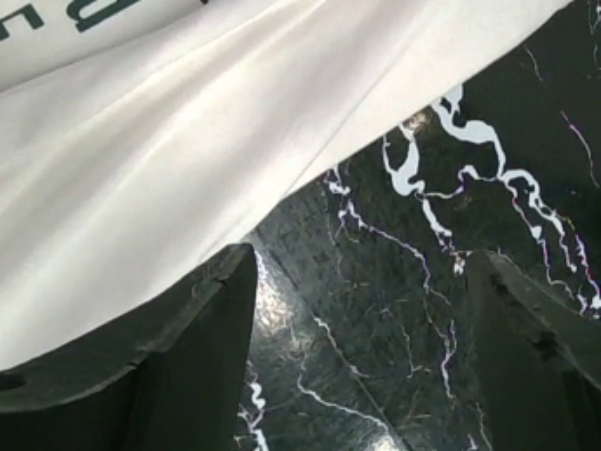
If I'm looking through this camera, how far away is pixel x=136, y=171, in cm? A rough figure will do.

approx. 27 centimetres

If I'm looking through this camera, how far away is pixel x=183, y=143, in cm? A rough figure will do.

approx. 28 centimetres

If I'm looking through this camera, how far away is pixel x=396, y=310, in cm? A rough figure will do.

approx. 34 centimetres

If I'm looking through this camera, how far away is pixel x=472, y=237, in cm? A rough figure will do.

approx. 35 centimetres

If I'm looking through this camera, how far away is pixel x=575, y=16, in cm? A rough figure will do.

approx. 35 centimetres

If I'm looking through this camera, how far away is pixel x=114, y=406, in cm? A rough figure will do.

approx. 7 centimetres

